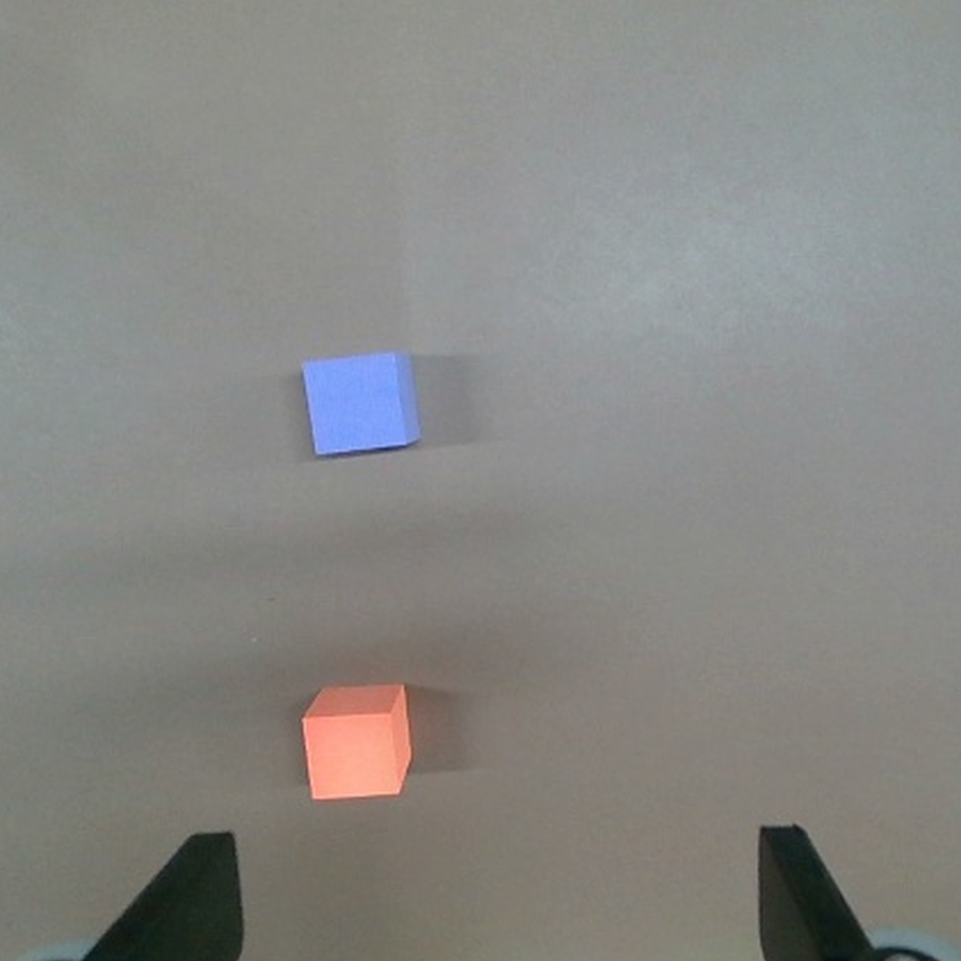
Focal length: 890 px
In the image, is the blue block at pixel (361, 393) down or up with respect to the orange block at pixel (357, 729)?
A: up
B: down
A
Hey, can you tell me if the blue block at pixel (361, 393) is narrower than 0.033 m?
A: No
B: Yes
A
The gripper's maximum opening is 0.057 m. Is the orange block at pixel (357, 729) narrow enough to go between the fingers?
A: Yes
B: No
B
